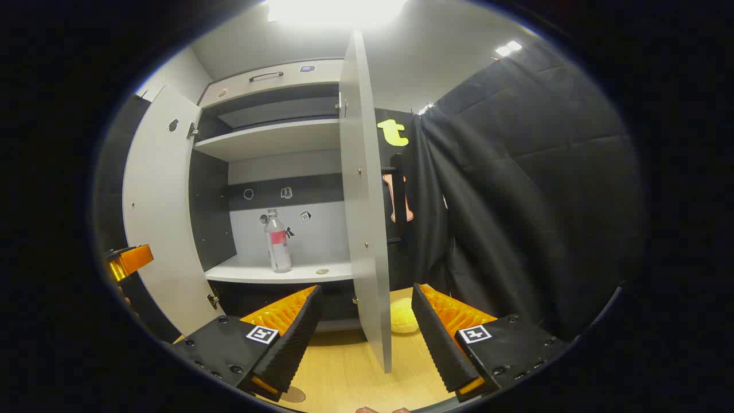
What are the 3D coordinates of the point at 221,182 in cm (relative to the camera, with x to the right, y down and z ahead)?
(-65.8, -14.6, 61.1)

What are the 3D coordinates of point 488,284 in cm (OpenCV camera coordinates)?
(57.0, 39.6, 65.7)

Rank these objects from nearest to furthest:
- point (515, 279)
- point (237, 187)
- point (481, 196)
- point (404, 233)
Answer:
point (515, 279) → point (237, 187) → point (481, 196) → point (404, 233)

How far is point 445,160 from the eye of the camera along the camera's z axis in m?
1.014

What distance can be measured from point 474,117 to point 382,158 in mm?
600

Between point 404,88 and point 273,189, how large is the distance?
143.5cm

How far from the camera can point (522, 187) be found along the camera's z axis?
520mm

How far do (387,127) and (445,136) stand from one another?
0.409 metres

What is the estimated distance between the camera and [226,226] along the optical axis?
0.633 metres

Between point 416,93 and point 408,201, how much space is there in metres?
1.160

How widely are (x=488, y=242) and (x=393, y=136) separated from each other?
93.0 cm

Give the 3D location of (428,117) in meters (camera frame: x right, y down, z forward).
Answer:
(0.447, -0.791, 1.142)

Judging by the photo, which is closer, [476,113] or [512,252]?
[512,252]

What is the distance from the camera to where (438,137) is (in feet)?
3.434

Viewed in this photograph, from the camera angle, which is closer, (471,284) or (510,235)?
(510,235)

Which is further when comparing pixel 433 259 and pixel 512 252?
pixel 433 259

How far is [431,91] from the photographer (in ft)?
4.057

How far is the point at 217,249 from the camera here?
0.550m

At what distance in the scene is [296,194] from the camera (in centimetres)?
73.8

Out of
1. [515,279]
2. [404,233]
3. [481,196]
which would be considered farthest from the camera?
[404,233]

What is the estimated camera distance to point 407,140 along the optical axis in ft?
3.794

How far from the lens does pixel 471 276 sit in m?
0.790

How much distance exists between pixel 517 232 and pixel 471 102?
76.7 cm
